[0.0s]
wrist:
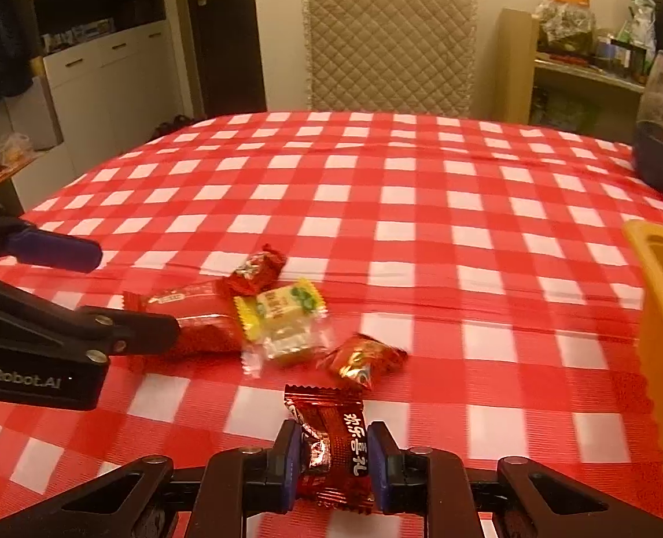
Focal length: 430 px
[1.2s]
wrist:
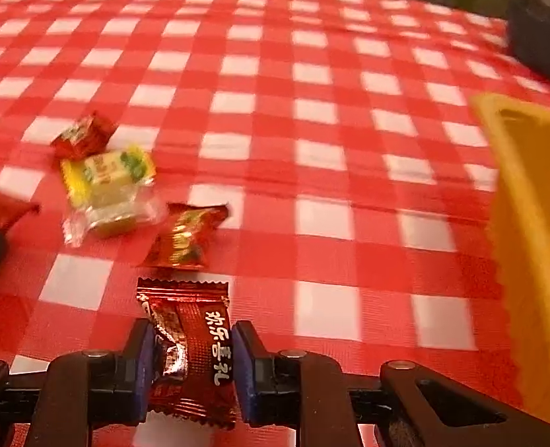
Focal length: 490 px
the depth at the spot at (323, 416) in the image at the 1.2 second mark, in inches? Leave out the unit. 3.0
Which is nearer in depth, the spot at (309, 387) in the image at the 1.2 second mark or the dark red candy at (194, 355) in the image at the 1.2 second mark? spot at (309, 387) in the image at the 1.2 second mark
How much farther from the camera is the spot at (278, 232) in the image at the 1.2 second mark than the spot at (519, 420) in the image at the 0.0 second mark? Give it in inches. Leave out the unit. 2.4
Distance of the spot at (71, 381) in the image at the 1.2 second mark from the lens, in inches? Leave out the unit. 3.1
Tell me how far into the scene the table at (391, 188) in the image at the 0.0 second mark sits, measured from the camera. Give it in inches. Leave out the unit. 14.2
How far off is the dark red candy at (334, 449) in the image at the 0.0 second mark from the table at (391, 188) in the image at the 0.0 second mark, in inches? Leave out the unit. 10.6
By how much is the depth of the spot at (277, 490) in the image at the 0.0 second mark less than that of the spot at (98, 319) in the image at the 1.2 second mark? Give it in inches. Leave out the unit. 4.3
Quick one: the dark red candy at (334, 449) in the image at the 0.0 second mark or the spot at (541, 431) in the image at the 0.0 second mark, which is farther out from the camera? spot at (541, 431) in the image at the 0.0 second mark
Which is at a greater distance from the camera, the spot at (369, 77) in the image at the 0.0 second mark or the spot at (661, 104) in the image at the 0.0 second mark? spot at (369, 77) in the image at the 0.0 second mark
